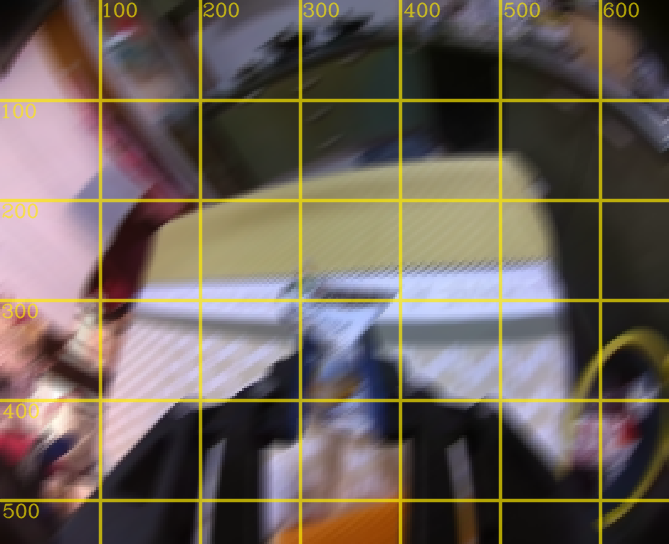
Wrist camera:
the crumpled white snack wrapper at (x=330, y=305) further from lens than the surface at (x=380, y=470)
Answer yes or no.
no

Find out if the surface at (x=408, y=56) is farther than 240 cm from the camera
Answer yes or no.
no

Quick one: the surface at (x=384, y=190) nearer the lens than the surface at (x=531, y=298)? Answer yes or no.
no

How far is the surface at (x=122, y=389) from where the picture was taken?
Approximately 28.9 cm.

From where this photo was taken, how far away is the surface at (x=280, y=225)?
Estimated at 32.9 cm.

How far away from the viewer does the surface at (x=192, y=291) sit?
Roughly 34.4 cm.

